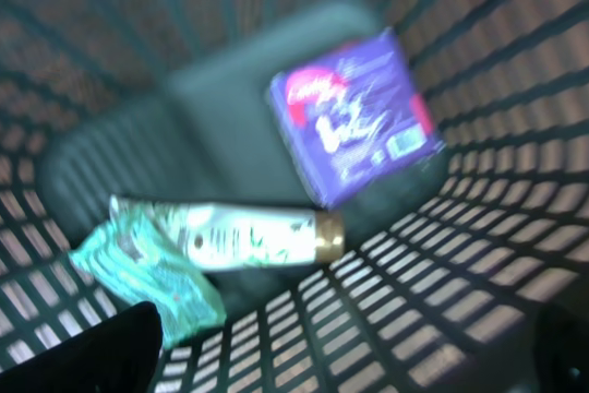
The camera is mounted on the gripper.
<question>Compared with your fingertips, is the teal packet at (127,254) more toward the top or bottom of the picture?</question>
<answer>Top.</answer>
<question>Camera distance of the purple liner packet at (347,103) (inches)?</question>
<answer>12.1</answer>
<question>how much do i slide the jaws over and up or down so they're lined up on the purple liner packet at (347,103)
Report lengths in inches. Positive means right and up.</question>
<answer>[0.2, 0.4]</answer>
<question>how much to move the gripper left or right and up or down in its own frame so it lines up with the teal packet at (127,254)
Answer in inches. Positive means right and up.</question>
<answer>[-6.8, -3.7]</answer>
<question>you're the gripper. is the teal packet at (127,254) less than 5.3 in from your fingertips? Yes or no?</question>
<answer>No.</answer>
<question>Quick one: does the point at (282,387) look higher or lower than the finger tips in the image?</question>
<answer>Lower.</answer>
